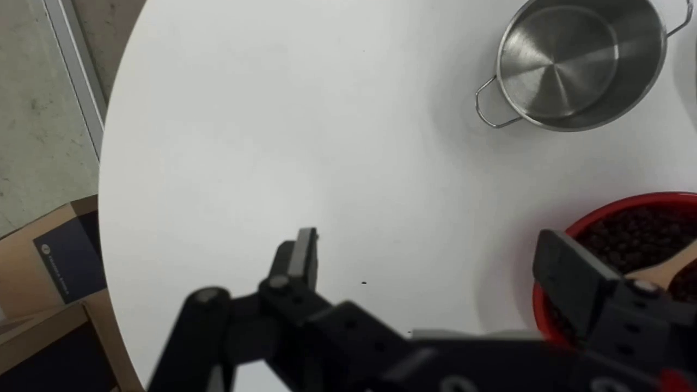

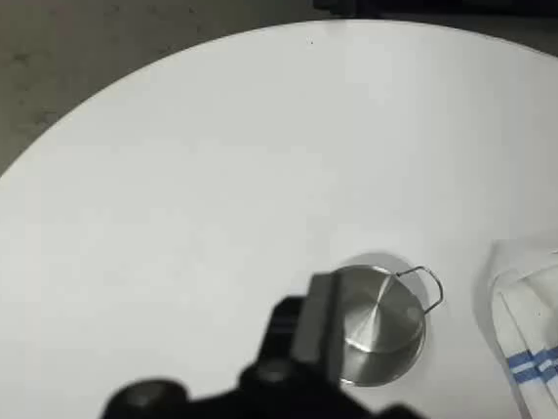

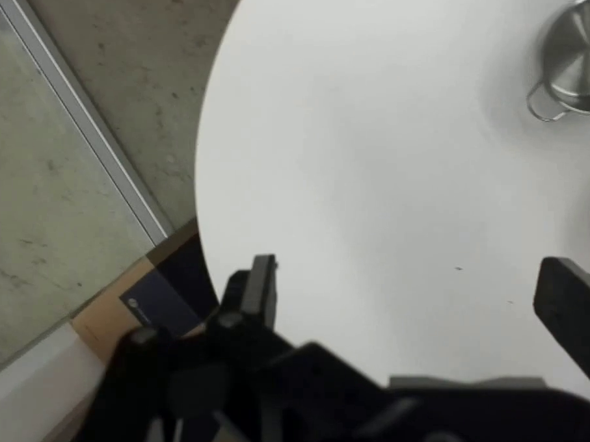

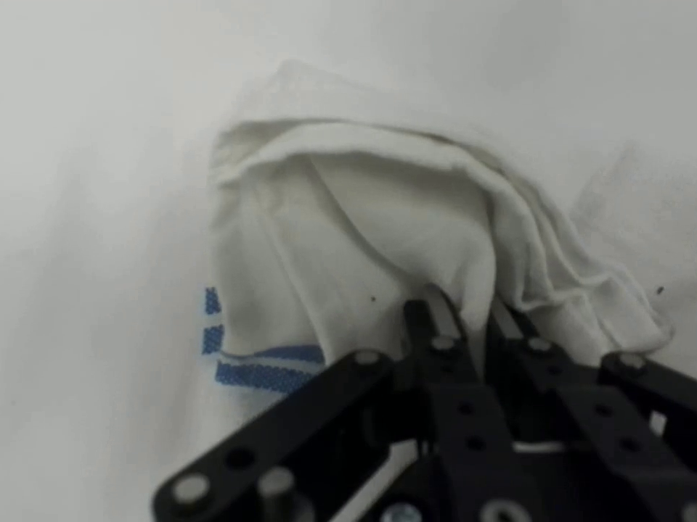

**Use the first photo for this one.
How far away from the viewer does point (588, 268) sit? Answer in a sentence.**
I'd estimate 12.9 cm.

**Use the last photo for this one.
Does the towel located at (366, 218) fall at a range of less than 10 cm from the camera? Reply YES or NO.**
NO.

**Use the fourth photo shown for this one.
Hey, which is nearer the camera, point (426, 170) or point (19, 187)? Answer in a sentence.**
Point (426, 170) is the nearer one.

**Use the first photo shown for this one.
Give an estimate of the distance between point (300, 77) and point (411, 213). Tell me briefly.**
Close to 16.8 cm.

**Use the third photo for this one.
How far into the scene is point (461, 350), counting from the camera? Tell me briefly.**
Maybe 59.6 cm.

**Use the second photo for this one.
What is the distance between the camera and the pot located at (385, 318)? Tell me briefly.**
Looks like 58.2 cm.

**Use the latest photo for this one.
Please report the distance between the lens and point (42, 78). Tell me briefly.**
Looks like 19.9 cm.

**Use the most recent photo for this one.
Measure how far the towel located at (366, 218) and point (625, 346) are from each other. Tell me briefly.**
Just about 8.9 cm.

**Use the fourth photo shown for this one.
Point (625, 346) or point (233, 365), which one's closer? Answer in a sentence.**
That would be point (625, 346).

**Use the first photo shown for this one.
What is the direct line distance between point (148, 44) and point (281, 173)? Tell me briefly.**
About 19.6 cm apart.

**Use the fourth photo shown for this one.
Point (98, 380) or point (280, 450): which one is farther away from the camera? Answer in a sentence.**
It's point (98, 380).

